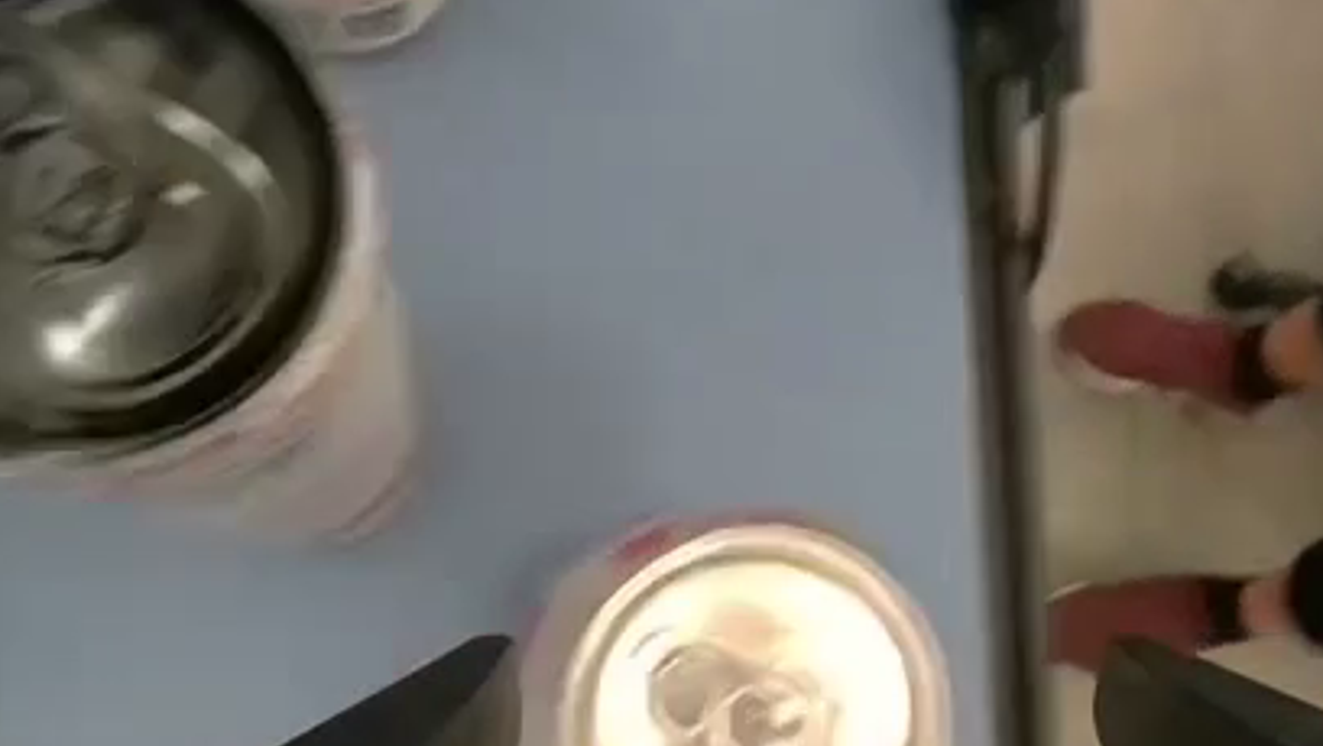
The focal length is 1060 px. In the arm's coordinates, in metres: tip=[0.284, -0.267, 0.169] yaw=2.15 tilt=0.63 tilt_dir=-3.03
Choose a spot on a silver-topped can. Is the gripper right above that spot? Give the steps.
Silver-topped can: pixel (50, 218)
Where the gripper would land: (701, 694)
Offset right in the image ≈ -0.076 m
Offset up in the image ≈ 0.044 m
Image right, in the arm's axes = (cos(yaw), sin(yaw)) = (cos(2.15), sin(2.15)) = (-0.547, 0.837)
Image up, in the arm's axes = (-sin(yaw), cos(yaw)) = (-0.837, -0.547)
Move = offset right × image right + offset up × image up = -0.076 × (-0.547, 0.837) + 0.044 × (-0.837, -0.547) = (0.005, -0.088) m
Target = tip + move = (0.284, -0.267) + (0.005, -0.088) = (0.289, -0.355) m
Length of the move = √(0.005² + (-0.088)²) = 0.088 m
Lined up (within 0.02 m)? 0.088 ≥ 0.02, so no
